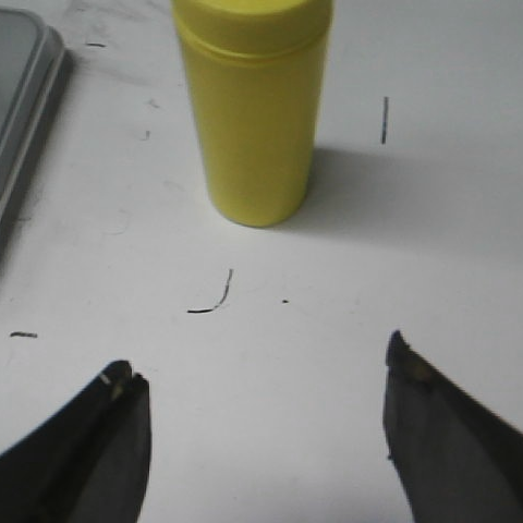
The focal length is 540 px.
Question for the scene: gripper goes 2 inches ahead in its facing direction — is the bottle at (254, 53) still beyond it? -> yep
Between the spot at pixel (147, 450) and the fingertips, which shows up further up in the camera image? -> In the camera image, the fingertips appear further up.
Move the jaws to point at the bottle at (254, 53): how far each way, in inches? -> Slide 0.1 inches to the left and 2.7 inches up.
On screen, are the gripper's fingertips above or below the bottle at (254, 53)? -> The gripper's fingertips appear below the bottle at (254, 53) in the image.
